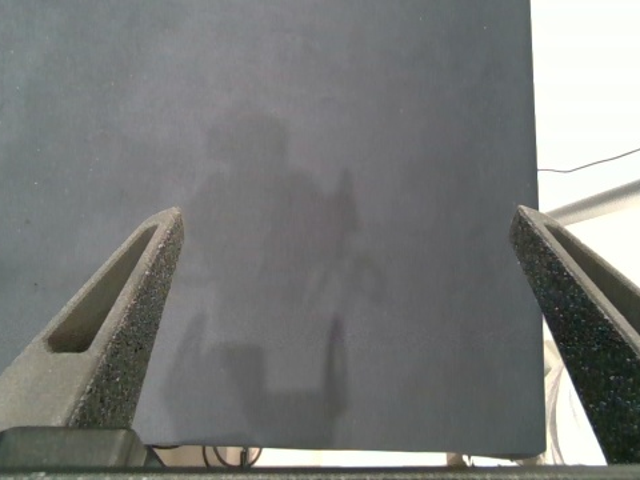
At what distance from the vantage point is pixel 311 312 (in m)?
0.33

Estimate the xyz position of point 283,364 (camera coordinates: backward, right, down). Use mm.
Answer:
(-319, -27, 92)

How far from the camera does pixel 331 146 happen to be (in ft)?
1.18

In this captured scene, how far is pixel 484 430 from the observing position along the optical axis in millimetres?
347

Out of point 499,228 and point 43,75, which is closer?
point 43,75

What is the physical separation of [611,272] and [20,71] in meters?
0.38

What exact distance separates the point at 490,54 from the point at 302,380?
1.141ft

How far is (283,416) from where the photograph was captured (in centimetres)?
31.2

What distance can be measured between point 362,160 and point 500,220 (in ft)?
0.45

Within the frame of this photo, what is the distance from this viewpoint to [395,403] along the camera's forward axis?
1.093ft

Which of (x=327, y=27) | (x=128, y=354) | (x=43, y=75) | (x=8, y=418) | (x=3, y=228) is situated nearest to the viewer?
(x=8, y=418)

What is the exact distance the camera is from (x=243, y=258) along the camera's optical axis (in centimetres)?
32.5

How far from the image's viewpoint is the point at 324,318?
33.3cm

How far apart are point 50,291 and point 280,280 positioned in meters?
0.16

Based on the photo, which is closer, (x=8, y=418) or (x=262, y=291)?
(x=8, y=418)

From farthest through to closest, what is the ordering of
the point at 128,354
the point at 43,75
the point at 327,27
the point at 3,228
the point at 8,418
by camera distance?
the point at 327,27, the point at 43,75, the point at 3,228, the point at 128,354, the point at 8,418

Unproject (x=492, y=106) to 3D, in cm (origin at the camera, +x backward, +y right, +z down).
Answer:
(-40.8, 16.1, -12.5)

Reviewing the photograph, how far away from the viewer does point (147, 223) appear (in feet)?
0.38

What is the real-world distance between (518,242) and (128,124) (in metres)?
0.30

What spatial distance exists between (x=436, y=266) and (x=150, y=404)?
243mm

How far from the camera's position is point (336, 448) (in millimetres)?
317

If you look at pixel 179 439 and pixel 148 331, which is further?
pixel 179 439

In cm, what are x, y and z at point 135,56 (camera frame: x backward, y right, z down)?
(-33.4, -14.5, -14.4)
